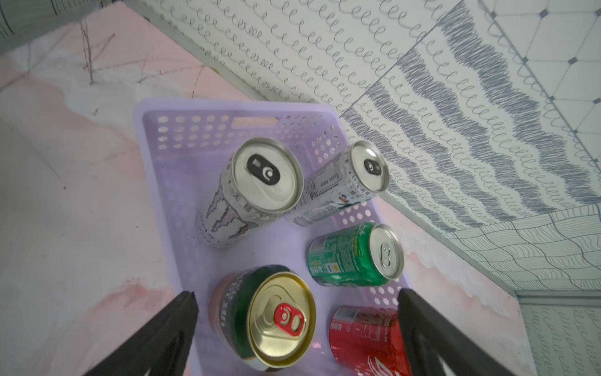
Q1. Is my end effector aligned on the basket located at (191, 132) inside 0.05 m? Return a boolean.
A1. false

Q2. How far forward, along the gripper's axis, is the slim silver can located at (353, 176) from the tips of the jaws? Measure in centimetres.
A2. Around 11.9 cm forward.

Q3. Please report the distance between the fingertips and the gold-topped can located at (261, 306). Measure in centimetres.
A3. 6.2 cm away.

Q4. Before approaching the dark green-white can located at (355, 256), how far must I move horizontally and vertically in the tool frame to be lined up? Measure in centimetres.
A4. It's 6.2 cm right and 7.7 cm down.

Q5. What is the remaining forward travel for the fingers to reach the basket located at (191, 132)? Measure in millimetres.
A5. About 171 mm along the axis.

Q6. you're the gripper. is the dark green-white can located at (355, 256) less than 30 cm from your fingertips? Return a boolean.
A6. true

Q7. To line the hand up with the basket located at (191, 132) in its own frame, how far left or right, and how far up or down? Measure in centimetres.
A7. Move the gripper 11.7 cm left and 2.9 cm up.

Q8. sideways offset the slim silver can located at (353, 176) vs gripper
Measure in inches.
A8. It comes to 2.1 in right.

